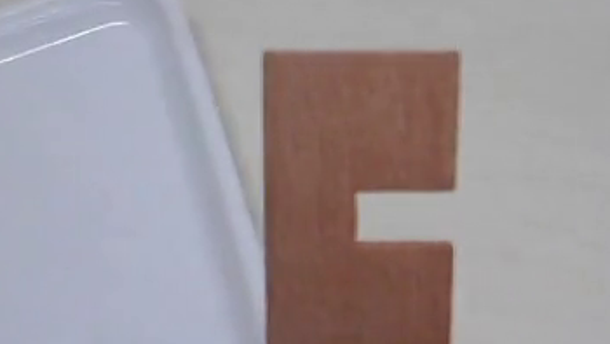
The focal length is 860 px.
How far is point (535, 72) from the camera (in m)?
0.302
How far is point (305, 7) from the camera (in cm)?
33.2
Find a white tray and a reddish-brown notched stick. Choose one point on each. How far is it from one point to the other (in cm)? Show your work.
White tray: pixel (30, 250), depth ≈ 30.3 cm
Reddish-brown notched stick: pixel (352, 233), depth ≈ 11.4 cm
Difference in the image plane ≈ 10.7 cm
Depth difference = 30.3 − 11.4 = 18.9 cm
Straight-line distance = √(difference in the image plane² + depth difference²) = √(10.7² + 18.9²) = 21.7 cm
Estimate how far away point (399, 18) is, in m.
0.323
